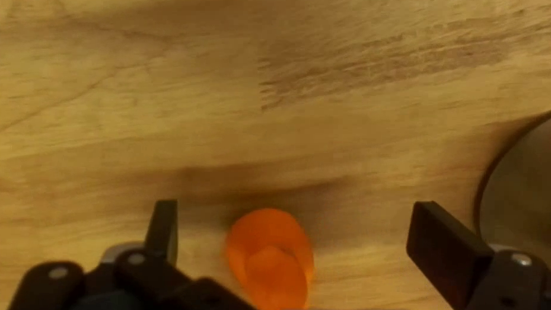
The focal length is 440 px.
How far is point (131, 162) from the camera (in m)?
0.196
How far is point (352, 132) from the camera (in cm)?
19.1
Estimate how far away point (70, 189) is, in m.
0.200
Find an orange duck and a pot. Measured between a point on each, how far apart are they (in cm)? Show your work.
Orange duck: pixel (271, 262), depth ≈ 16.3 cm
Pot: pixel (539, 191), depth ≈ 16.5 cm
Gap across the image ≈ 10.5 cm
Depth gap = 16.5 - 16.3 = 0.2 cm
Total distance = √(gap across the image² + depth gap²) = √(10.5² + 0.2²) = 10.5 cm
